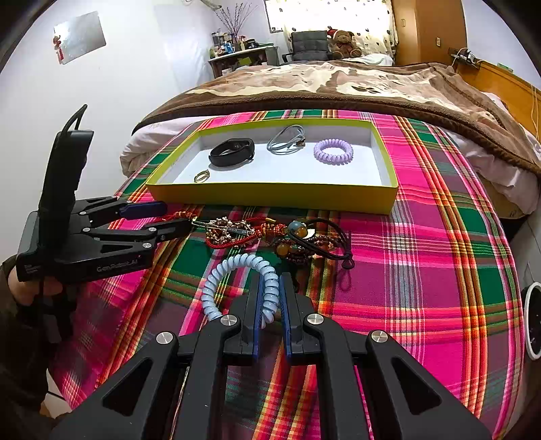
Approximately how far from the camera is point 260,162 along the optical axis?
26.0cm

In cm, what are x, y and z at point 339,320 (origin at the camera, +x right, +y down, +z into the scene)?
(4.7, 6.3, 12.4)

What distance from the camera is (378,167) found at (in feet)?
0.70

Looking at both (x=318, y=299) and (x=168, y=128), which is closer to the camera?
(x=318, y=299)

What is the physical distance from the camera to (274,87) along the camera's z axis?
2.463 feet

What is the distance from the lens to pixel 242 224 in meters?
0.19

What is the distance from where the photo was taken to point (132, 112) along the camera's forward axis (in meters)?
1.18

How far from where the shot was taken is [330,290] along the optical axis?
0.458ft

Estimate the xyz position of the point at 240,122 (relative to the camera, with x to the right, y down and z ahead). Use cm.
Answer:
(-5.8, -21.0, 37.9)

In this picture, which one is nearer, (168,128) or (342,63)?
(168,128)

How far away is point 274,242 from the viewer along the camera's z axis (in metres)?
0.18

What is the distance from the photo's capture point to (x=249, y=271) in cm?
16.3

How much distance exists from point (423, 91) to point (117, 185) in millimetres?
2076

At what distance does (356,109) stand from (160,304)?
0.56 m

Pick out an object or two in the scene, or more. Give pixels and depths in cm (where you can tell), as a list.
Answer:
- rhinestone chain (271, 237)
- pale blue coil hair tie (237, 271)
- plaid cloth (423, 271): 13.2 cm
- yellow-green tray (271, 196): 19.2 cm

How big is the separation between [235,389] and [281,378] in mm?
31

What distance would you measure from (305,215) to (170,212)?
0.16m

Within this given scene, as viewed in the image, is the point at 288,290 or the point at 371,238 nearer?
the point at 288,290
